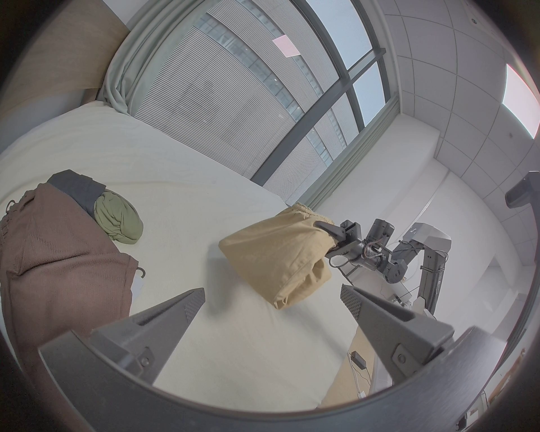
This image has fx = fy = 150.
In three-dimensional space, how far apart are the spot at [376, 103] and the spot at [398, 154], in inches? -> 33.6 in
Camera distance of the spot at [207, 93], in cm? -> 85.4 cm
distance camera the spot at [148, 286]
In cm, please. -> 20.7 cm
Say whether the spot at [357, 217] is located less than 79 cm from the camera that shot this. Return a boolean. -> False
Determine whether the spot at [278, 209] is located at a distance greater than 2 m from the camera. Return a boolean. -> False
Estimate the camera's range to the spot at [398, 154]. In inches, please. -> 65.8 in
